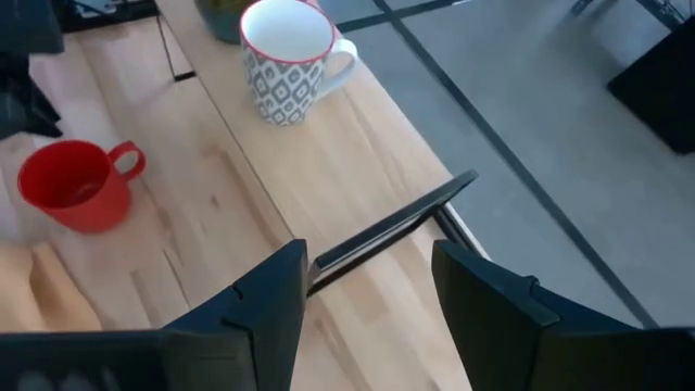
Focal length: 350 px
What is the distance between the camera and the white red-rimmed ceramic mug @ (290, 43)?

30.9cm

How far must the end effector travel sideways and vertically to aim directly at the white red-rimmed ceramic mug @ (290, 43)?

left 6.1cm; up 7.2cm

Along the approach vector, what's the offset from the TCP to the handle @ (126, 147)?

33.5cm

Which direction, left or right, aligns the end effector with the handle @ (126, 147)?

left

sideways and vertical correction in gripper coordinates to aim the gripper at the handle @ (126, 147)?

left 28.7cm; down 4.1cm

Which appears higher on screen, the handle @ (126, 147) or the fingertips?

the handle @ (126, 147)

